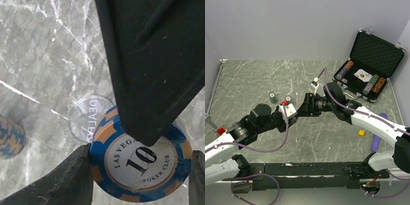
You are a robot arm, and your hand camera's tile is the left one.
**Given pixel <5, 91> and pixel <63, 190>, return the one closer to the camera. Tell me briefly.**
Depth-wise, of pixel <5, 91> and pixel <63, 190>, the nearer is pixel <63, 190>.

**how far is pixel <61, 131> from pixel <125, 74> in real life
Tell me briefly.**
Measured point to point, pixel <125, 74> and pixel <61, 131> are 27.2 centimetres apart.

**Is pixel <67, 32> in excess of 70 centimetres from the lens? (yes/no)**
no

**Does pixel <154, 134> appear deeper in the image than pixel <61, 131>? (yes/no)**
no

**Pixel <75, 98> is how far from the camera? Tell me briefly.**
The distance between the lens and pixel <75, 98> is 38.1 centimetres.

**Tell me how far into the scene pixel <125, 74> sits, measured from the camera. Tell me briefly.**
Along the camera's viewing axis, pixel <125, 74> is 10.9 centimetres out.

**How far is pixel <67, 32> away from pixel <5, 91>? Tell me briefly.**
The direct distance between pixel <67, 32> and pixel <5, 91> works out to 9.3 centimetres.

